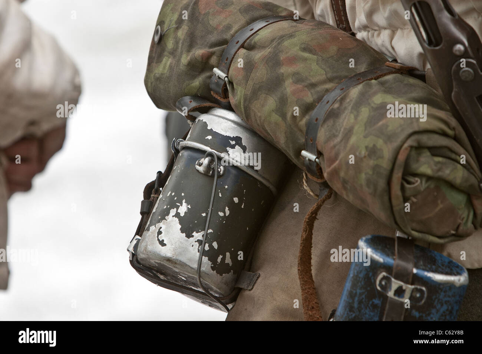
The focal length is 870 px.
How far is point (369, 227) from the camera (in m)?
0.878
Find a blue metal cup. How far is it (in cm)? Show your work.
Pixel: (414, 296)
Edges: (345, 284), (466, 285)
Apparent size = sqrt((466 - 345)**2 + (285 - 284)**2) = 121 px
Physical size ~ 10.8 cm
Distance = focal length * physical size / apparent size = 870 * 10.8 / 121 = 77.7 cm
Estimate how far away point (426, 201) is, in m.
0.750
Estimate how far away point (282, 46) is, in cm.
86.4
